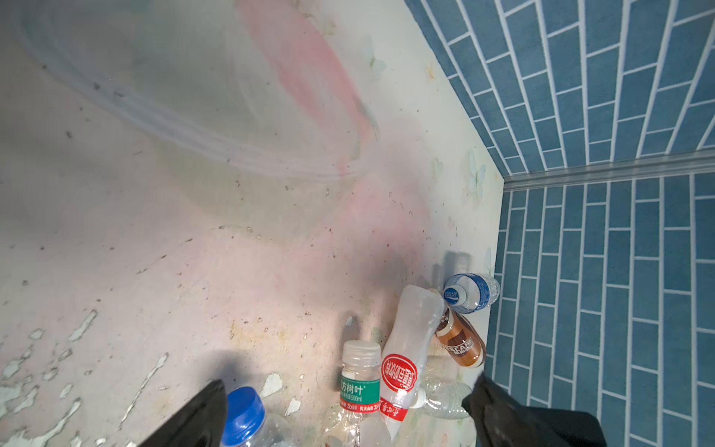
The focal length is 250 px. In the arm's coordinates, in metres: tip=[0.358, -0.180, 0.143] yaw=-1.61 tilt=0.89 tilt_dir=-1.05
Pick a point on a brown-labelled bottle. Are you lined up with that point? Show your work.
Brown-labelled bottle: pixel (460, 339)
Where the gripper would land, going straight down: (214, 314)
Gap right in the picture ≈ 0.345 m
Gap up in the picture ≈ -0.105 m
Picture right, in the arm's axes = (cos(yaw), sin(yaw)) = (cos(-1.61), sin(-1.61)) = (-0.039, -0.999)
Picture up, in the arm's axes = (-sin(yaw), cos(yaw)) = (0.999, -0.039)
Move = gap right × picture right + gap up × picture up = 0.345 × (-0.039, -0.999) + (-0.105) × (0.999, -0.039) = (-0.118, -0.341) m
Target = tip + move = (0.358, -0.180) + (-0.118, -0.341) = (0.240, -0.521) m
Length of the move = √((-0.118)² + (-0.341)²) = 0.361 m
Lined up (within 0.02 m)? 0.361 ≥ 0.02, so no
